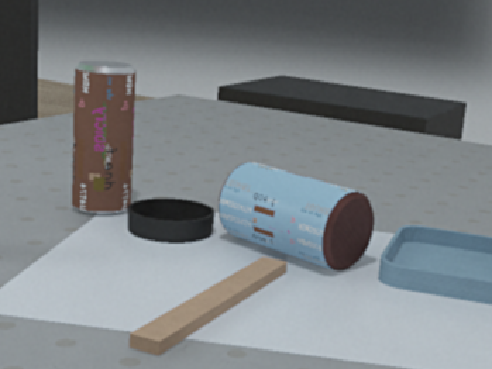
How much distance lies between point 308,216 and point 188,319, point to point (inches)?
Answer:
6.4
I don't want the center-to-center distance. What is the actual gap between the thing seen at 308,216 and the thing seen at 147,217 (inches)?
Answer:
0.3
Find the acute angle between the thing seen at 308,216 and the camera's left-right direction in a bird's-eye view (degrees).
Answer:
43
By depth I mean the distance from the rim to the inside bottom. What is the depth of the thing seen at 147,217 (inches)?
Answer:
0.6
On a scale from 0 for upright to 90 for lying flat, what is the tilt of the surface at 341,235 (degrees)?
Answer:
0
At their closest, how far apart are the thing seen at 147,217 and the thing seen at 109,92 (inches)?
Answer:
0.8
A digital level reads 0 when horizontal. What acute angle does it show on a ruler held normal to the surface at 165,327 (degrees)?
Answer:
89
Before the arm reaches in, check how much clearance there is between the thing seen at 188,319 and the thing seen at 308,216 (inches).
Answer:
0.7
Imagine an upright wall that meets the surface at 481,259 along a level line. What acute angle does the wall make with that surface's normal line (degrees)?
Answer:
1
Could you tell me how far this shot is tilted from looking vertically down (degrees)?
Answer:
76
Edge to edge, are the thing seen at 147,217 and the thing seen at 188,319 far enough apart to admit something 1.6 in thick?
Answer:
yes
